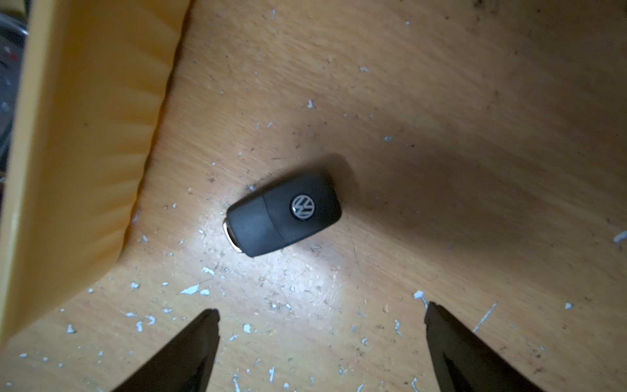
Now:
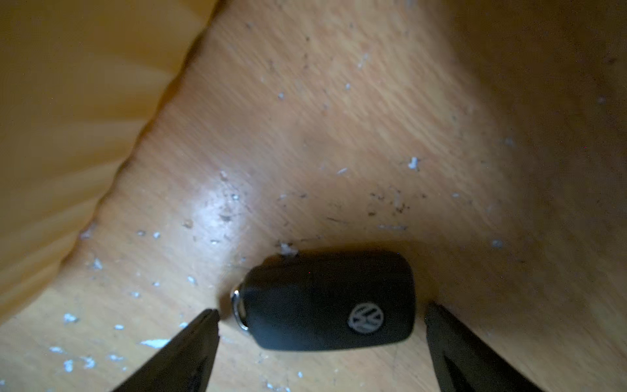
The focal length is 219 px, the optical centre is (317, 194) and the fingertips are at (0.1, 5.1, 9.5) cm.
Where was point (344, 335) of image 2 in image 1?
[294, 224]
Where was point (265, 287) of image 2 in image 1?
[237, 207]
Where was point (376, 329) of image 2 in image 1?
[312, 212]
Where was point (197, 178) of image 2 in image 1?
[188, 159]
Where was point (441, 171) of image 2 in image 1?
[329, 103]
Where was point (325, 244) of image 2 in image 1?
[275, 177]
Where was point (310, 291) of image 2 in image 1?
[263, 201]
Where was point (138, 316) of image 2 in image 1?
[175, 271]
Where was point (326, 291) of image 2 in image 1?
[273, 196]
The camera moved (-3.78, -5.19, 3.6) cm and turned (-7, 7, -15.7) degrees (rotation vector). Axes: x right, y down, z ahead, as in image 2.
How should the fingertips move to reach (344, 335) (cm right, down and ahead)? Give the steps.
Match in image 1: (294, 224)
Lens distortion: small
With the camera's turn undone = (294, 224) rotated by (7, -7, 15.7) degrees = (263, 187)
Parallax in y = 187 - 335 = -148 px
Pixels from centre = 187 - 194 = -7 px
Depth = (focal length * move down - pixels from centre * move ahead) / parallax = (219 * (-5.19) - (-7) * 3.6) / (-148) = (-1136.61 - (-25.2)) / (-148) = -1111.41 / (-148) = 7.5 cm
Right of the camera ≈ 0.9 cm
Down from the camera ≈ 4.5 cm
From the fingertips = (right, down, depth) - fingertips = (0.9, 4.5, 7.5) - (0.1, 5.1, 9.5) = (0.8, -0.6, -2.0) cm
Would the fingertips close on that exact spot? maybe
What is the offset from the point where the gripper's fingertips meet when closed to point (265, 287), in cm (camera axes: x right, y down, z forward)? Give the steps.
Match in image 1: (237, 207)
Lens distortion: small
With the camera's turn undone = (237, 207) rotated by (7, -7, 15.7) degrees = (208, 153)
Parallax in y = 153 - 287 = -134 px
Pixels from centre = 153 - 194 = -41 px
Depth = (focal length * move down - pixels from centre * move ahead) / parallax = (219 * (-5.19) - (-41) * 3.6) / (-134) = (-1136.61 - (-147.6)) / (-134) = -989.01 / (-134) = 7.4 cm
Right of the camera ≈ -1.8 cm
Down from the camera ≈ 2.9 cm
From the fingertips = (right, down, depth) - fingertips = (-1.8, 2.9, 7.4) - (0.1, 5.1, 9.5) = (-1.9, -2.2, -2.1) cm
Would the fingertips close on that exact spot? no
